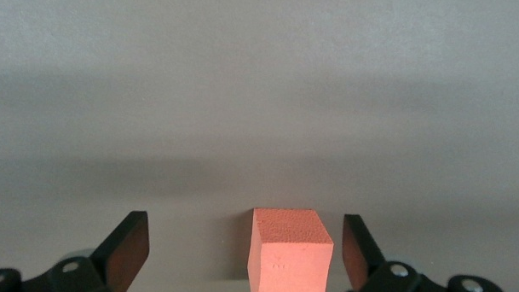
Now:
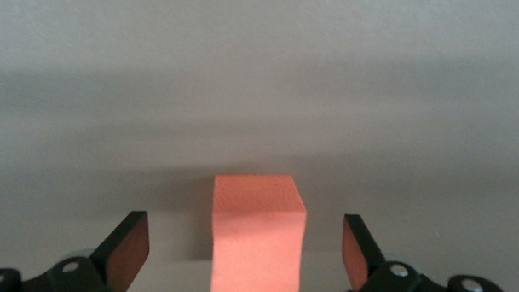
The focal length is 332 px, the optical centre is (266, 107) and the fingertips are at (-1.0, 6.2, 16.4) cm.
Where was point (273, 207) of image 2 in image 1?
[306, 239]
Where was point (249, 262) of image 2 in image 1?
[287, 283]
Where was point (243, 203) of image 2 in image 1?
[282, 235]
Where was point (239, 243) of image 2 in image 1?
[280, 268]
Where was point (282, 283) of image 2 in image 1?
out of view
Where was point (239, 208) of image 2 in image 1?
[280, 240]
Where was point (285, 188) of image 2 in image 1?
[313, 222]
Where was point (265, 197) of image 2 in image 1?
[299, 230]
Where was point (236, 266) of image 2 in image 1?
[276, 287]
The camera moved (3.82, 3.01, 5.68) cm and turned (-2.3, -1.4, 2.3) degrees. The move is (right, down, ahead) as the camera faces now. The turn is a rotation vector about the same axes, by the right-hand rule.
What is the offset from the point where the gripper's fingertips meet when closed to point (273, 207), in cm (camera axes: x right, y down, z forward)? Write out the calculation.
In image 1: (306, 239)
Lens distortion: small
Without the rotation = (306, 239) rotated by (2.3, 1.4, -2.3) degrees = (319, 222)
Parallax in x = 319 - 273 = 46 px
Pixels from centre = 319 - 266 = 53 px
Depth = (focal length × move right - pixels from centre × move ahead) / parallax = (332 × 3.82 - 53 × 5.68) / 46 = (1268.24 - 301.04) / 46 = 967.2 / 46 = 21.0 cm
Right of the camera = (x - centre x) × depth / focal length = (273 - 266) × 21.0 / 332 = 0.4 cm
Down from the camera = (y - centre y) × depth / focal length = (207 - 107) × 21.0 / 332 = 6.3 cm
From the fingertips = (right, down, depth) - fingertips = (0.4, 6.3, 21.0) - (-1.0, 6.2, 16.4) = (1.4, 0.1, 4.6) cm
Would closing now pinch that exact spot? no
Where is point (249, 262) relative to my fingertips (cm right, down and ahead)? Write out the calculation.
In image 1: (287, 283)
Lens distortion: small
Without the rotation = (287, 283) rotated by (2.3, 1.4, -2.3) degrees = (301, 266)
Parallax in x = 301 - 249 = 52 px
Pixels from centre = 301 - 266 = 35 px
Depth = (focal length × move right - pixels from centre × move ahead) / parallax = (332 × 3.82 - 35 × 5.68) / 52 = (1268.24 - 198.8) / 52 = 1069.44 / 52 = 20.6 cm
Right of the camera = (x - centre x) × depth / focal length = (249 - 266) × 20.6 / 332 = -1.1 cm
Down from the camera = (y - centre y) × depth / focal length = (262 - 107) × 20.6 / 332 = 9.6 cm
From the fingertips = (right, down, depth) - fingertips = (-1.1, 9.6, 20.6) - (-1.0, 6.2, 16.4) = (-0.1, 3.4, 4.2) cm
Would closing now pinch that exact spot? no
